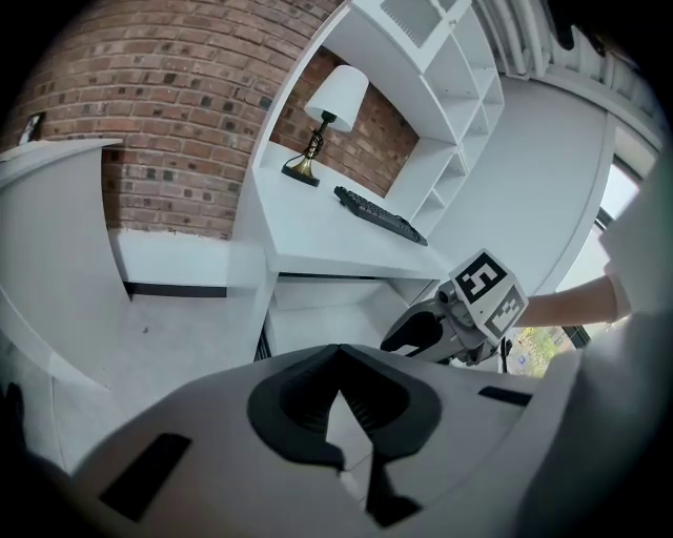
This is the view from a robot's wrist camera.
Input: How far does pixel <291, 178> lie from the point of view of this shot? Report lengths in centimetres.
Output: Depth: 42.1 centimetres.
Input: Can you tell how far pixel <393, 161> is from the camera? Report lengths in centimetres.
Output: I'd say 79.8 centimetres.
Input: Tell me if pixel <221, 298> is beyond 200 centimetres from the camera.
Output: No.
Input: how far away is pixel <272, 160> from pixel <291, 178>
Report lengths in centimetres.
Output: I get 16.3 centimetres.
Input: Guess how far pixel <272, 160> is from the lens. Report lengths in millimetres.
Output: Somewhere near 479 millimetres.
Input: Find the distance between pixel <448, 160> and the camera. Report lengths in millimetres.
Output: About 570 millimetres.
